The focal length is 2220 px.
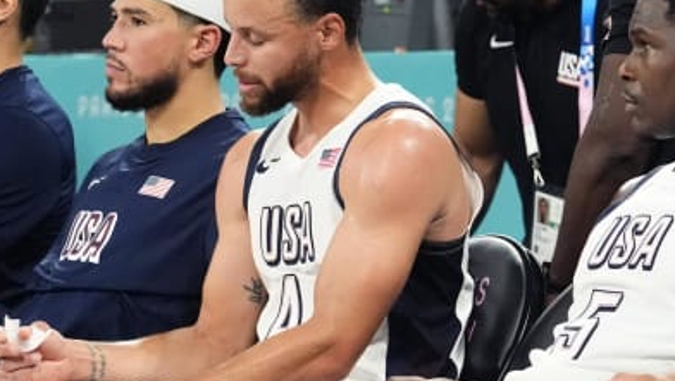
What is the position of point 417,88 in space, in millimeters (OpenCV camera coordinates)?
(271, -344, 7527)

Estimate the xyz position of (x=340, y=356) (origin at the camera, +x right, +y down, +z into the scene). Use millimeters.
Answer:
(6, 358, 4814)

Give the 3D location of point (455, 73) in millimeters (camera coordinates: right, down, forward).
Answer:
(381, -378, 7179)

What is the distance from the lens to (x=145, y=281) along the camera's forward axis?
5617 millimetres

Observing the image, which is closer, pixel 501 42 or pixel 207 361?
pixel 207 361

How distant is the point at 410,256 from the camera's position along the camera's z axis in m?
4.83

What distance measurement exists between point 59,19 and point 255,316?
155 inches

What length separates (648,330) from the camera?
447cm

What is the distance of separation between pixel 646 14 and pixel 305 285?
3.24ft

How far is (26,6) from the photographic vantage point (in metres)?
6.52

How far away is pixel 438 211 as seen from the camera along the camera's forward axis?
494 cm

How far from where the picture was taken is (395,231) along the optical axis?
482 cm

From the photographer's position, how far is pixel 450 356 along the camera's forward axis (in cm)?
508

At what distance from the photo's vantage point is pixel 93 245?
5.71m

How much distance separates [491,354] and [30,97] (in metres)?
1.75

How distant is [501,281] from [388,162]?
544 millimetres

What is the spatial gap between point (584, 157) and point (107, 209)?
124 cm

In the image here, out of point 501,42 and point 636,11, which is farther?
point 501,42

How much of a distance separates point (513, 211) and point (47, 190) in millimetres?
1763

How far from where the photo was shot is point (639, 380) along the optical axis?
3934mm
